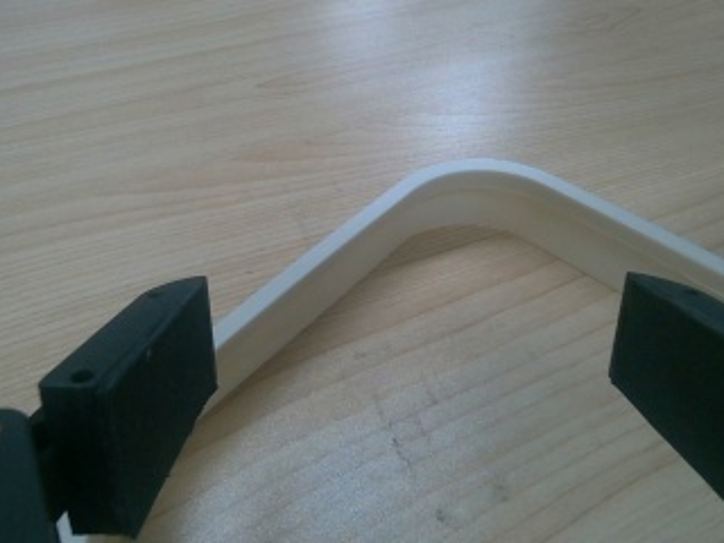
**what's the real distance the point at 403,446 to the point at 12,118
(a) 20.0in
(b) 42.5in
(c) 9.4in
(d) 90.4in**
c

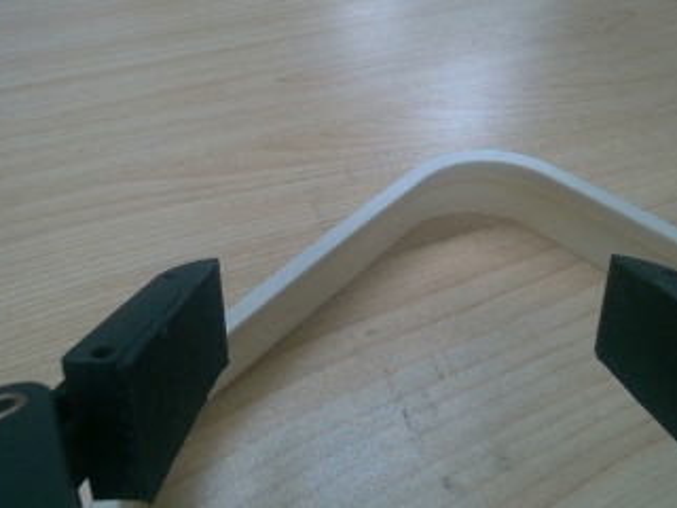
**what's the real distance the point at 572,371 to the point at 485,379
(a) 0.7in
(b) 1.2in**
b

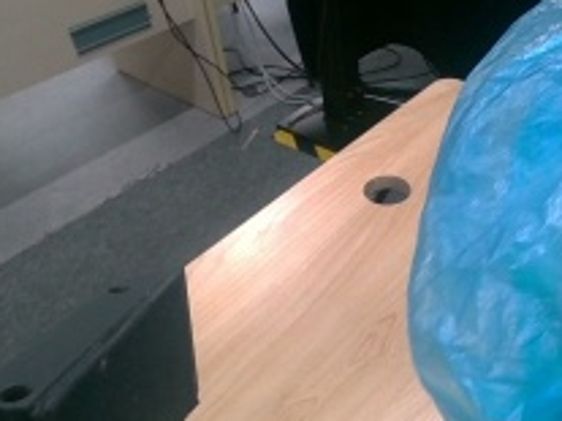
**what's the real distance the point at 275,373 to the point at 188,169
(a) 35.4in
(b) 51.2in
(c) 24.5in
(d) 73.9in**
b

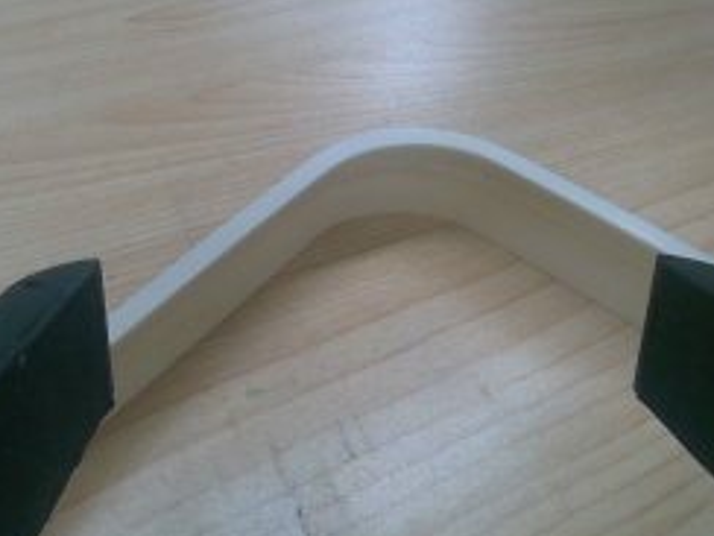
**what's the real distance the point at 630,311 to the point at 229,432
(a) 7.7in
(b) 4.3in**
b

